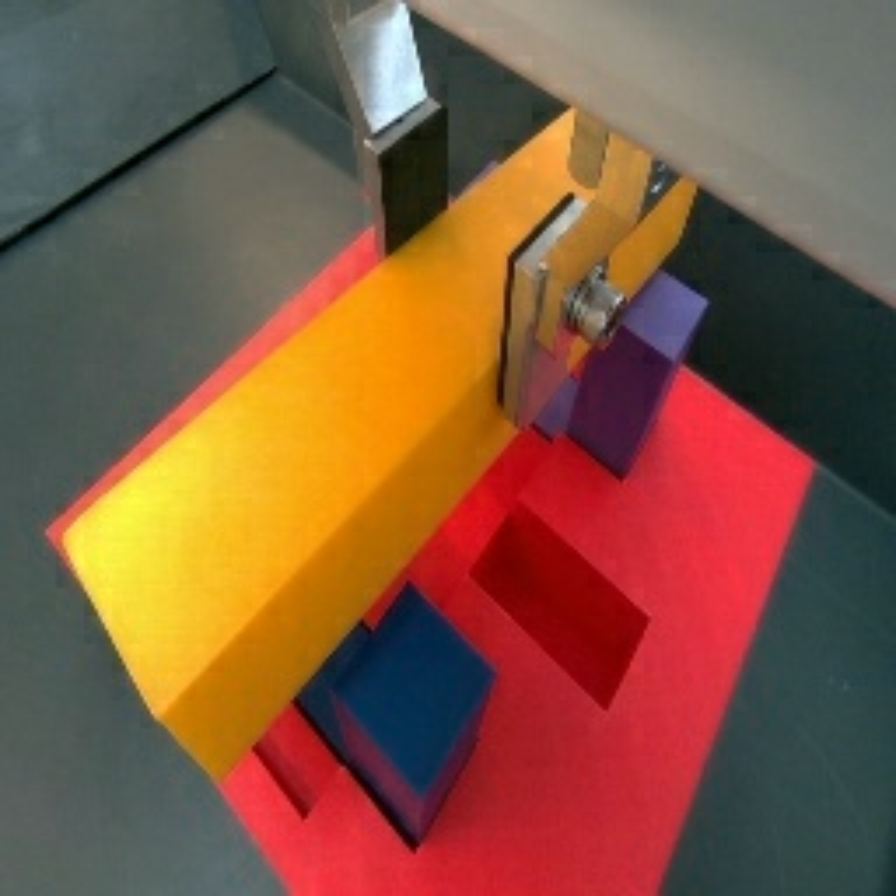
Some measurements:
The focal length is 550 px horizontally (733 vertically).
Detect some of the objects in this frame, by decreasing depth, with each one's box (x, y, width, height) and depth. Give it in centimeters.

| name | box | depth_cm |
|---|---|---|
| purple block | [567, 273, 140, 207] | 20.8 |
| blue block | [294, 626, 77, 137] | 19.6 |
| blue block | [332, 584, 162, 260] | 13.4 |

